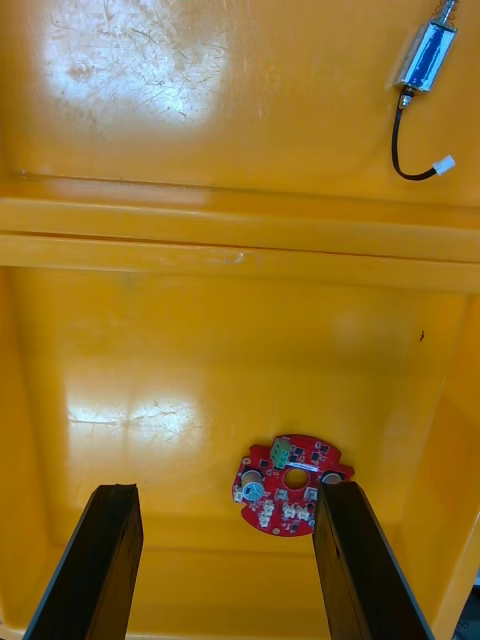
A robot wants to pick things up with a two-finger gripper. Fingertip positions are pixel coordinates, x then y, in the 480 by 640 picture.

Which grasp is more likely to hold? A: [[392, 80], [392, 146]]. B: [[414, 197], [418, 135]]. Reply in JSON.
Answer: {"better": "B", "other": "misses"}

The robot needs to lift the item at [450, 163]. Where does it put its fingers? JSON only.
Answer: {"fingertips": [[404, 136], [406, 200]]}

